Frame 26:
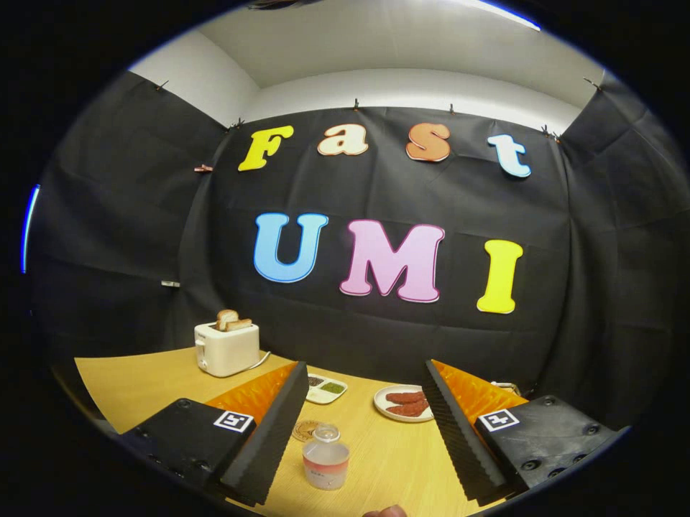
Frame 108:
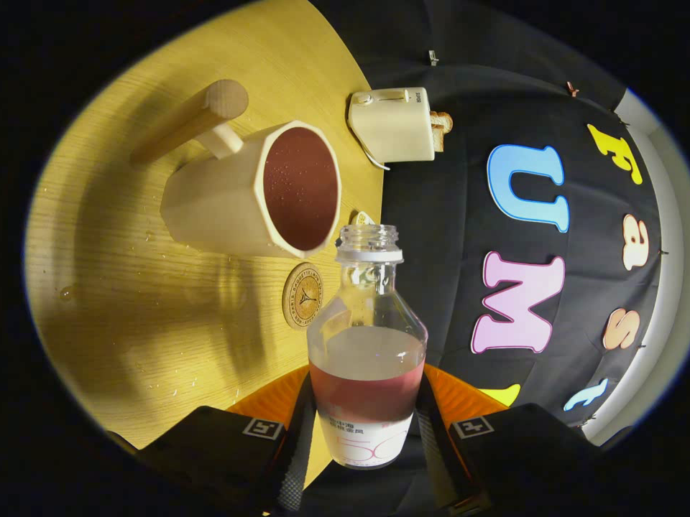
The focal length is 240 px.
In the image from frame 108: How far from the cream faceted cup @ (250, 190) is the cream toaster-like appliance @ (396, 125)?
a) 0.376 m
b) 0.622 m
a
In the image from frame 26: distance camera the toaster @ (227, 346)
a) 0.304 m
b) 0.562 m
b
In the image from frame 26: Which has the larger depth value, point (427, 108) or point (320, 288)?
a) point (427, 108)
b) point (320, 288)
a
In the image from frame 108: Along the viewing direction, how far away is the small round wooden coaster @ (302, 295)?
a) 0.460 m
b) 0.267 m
b
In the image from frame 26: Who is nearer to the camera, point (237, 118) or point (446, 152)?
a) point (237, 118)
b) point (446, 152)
b
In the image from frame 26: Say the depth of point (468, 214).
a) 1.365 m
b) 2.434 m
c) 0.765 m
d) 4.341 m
c
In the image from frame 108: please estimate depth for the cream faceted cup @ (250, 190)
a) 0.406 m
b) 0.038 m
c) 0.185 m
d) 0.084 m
d
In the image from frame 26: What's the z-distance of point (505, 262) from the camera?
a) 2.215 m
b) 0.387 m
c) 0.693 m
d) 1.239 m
c
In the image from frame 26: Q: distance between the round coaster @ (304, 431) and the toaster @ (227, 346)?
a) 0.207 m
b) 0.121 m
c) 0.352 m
c
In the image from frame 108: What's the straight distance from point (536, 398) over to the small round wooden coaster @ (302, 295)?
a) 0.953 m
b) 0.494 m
a
